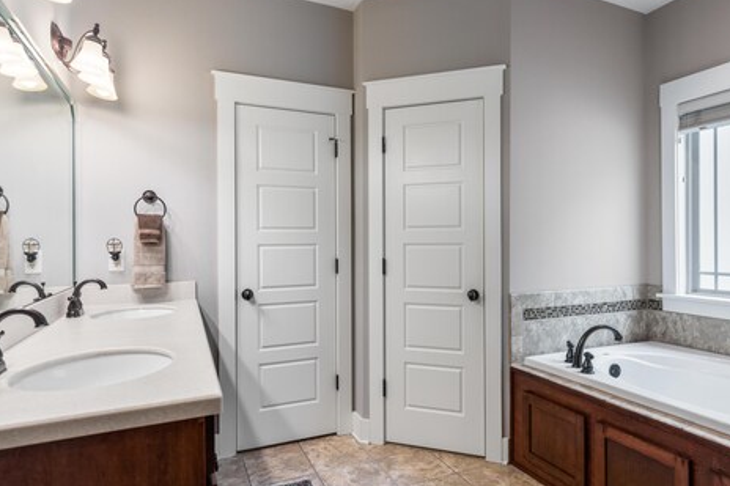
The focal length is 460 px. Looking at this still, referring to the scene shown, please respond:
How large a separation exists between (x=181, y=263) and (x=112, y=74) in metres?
1.02

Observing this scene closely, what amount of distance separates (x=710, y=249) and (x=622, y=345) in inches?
31.7

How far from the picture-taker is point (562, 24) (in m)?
2.67

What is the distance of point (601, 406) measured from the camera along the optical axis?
6.52 ft

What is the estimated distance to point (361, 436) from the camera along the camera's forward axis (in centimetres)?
286

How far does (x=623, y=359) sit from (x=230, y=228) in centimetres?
236

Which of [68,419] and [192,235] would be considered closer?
[68,419]

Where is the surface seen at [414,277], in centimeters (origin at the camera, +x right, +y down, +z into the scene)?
(30, 21, 274)

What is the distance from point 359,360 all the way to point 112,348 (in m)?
1.67

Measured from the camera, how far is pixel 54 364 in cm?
141

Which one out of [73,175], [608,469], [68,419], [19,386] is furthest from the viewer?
[73,175]

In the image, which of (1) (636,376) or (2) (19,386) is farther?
(1) (636,376)

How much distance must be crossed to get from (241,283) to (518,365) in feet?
5.41

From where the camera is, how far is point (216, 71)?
2.70 meters

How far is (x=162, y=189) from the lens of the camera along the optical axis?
2610mm

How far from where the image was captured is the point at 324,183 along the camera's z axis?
2.91m

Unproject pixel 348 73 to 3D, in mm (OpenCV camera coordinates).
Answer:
(-96, -1094, 2996)

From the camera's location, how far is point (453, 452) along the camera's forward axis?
104 inches

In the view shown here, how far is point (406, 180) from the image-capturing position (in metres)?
2.75

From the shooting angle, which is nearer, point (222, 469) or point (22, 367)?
point (22, 367)

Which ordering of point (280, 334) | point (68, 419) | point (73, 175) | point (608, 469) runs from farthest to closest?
point (280, 334) > point (73, 175) > point (608, 469) > point (68, 419)

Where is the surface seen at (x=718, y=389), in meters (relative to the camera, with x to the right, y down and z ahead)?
(1.86, 0.77, 2.29)

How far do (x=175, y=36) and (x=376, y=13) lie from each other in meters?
1.16
